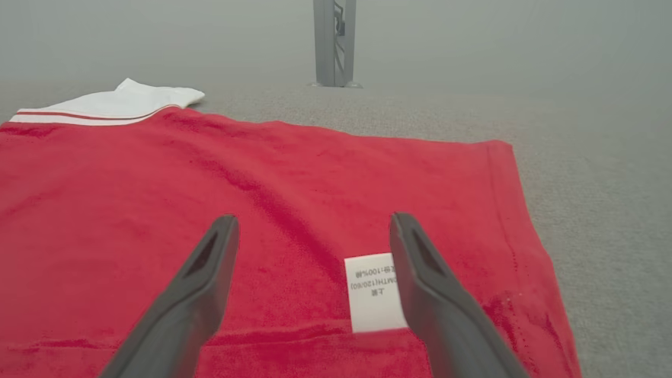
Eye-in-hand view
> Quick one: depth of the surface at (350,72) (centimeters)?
Close to 72.1 centimeters.
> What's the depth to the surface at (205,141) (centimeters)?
That's 28.4 centimeters.
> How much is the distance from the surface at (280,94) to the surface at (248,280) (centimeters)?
25.1 centimeters
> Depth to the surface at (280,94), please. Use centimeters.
It's roughly 38.9 centimeters from the lens.
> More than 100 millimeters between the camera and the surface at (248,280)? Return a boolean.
true
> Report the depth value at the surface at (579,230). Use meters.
Estimated at 0.225 meters.
